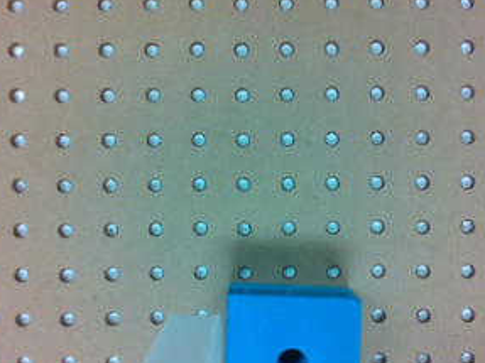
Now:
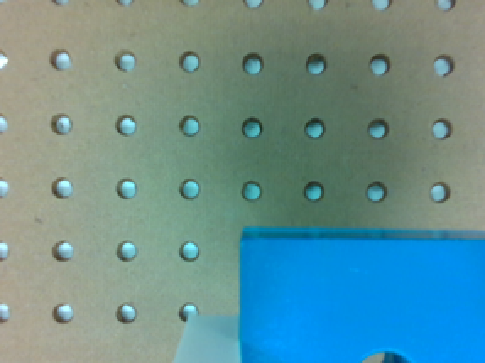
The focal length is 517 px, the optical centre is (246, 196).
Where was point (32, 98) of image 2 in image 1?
[90, 212]
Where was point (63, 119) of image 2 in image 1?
[111, 225]
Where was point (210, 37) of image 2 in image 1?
[213, 167]
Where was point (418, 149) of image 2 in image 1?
[362, 241]
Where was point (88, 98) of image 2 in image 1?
[129, 211]
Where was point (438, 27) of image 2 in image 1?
[373, 156]
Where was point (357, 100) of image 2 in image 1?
[318, 207]
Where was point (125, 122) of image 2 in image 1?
[155, 226]
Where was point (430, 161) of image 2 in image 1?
[370, 249]
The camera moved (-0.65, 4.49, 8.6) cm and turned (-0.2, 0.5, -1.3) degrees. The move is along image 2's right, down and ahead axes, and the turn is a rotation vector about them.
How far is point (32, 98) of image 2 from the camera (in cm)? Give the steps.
Same point in image 1: (90, 212)
Lens distortion: small
With the camera's turn undone = (90, 212) rotated by (0.2, -0.5, 1.3) degrees = (85, 207)
Parallax in y = 207 - 98 = 109 px
Pixels from centre = 207 - 196 = 11 px
Depth = (focal length * move down - pixels from centre * move ahead) / parallax = (517 * 4.49 - 11 * 8.6) / 109 = (2321.33 - 94.6) / 109 = 2226.73 / 109 = 20.4 cm
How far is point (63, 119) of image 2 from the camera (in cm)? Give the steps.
Same point in image 1: (111, 225)
Lens distortion: small
With the camera's turn undone = (111, 225) rotated by (0.2, -0.5, 1.3) degrees = (106, 220)
Parallax in y = 220 - 119 = 101 px
Pixels from centre = 220 - 196 = 24 px
Depth = (focal length * move down - pixels from centre * move ahead) / parallax = (517 * 4.49 - 24 * 8.6) / 101 = (2321.33 - 206.4) / 101 = 2114.93 / 101 = 20.9 cm
